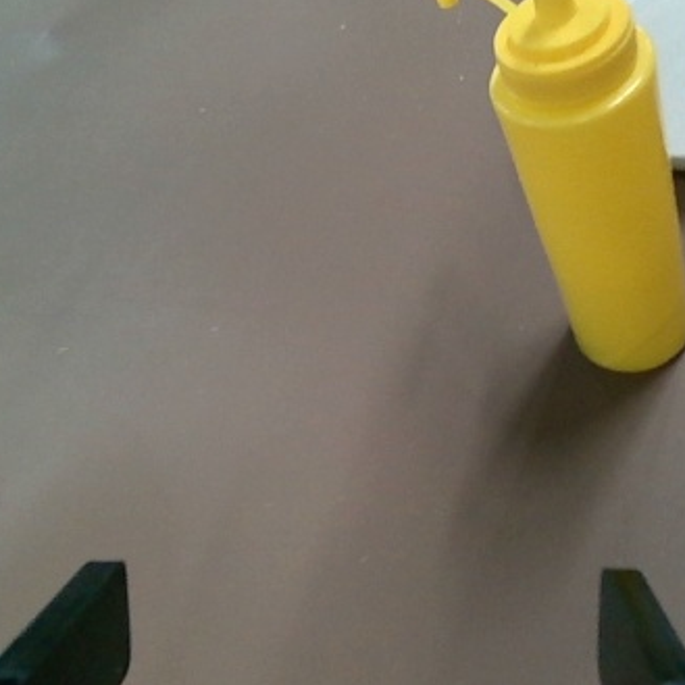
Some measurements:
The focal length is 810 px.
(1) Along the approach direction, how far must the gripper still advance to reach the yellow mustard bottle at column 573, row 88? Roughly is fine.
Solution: About 6 cm.
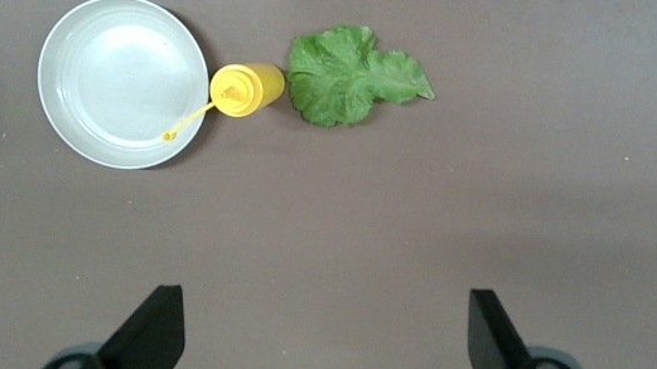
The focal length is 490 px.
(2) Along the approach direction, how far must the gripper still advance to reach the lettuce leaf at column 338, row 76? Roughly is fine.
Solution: About 41 cm.
